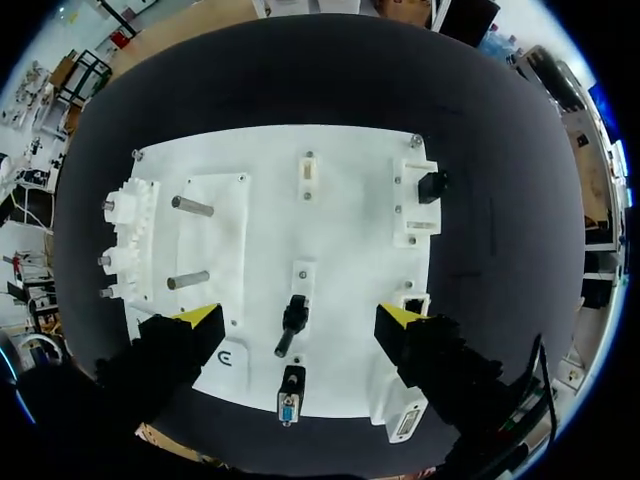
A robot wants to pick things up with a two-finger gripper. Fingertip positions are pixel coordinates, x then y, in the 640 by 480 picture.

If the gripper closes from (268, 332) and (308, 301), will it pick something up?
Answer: Yes

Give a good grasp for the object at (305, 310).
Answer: [[264, 315], [321, 321]]

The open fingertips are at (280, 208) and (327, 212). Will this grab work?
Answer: No

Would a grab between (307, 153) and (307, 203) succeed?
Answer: Yes

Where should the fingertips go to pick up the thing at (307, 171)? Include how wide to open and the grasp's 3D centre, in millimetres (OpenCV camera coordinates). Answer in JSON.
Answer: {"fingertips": [[285, 176], [331, 181]], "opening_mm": 34, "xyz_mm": [0, -39, 148]}

